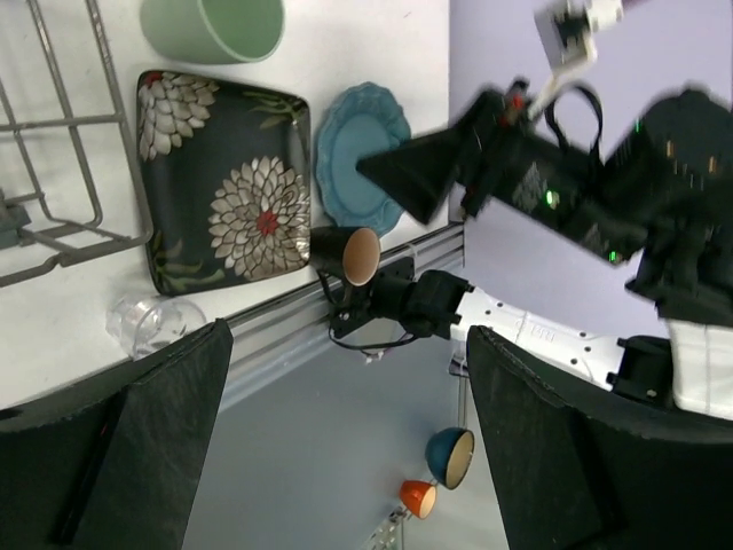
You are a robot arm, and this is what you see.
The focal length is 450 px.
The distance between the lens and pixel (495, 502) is 115 cm.
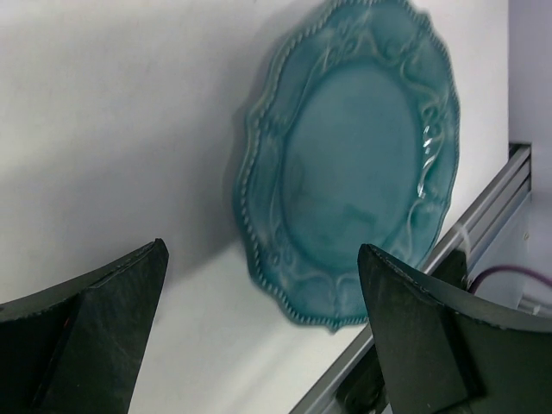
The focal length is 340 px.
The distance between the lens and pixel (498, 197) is 40 cm.
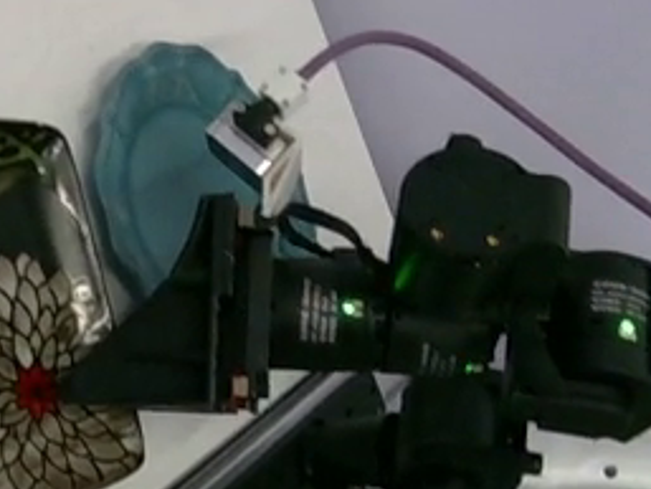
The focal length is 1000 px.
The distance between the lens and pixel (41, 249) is 51 cm.
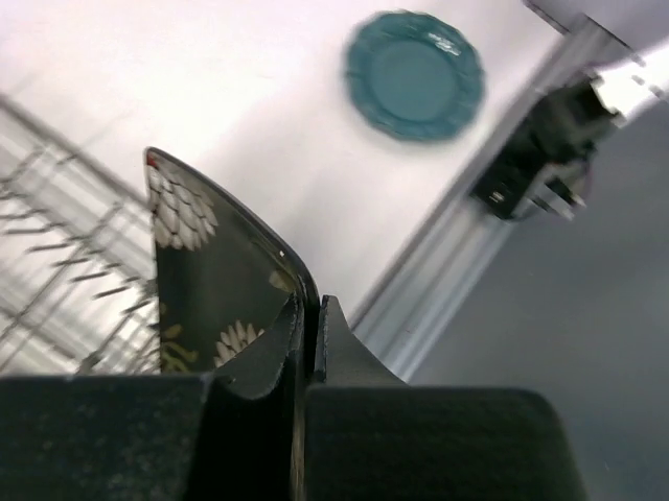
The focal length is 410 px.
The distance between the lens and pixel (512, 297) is 54 cm.
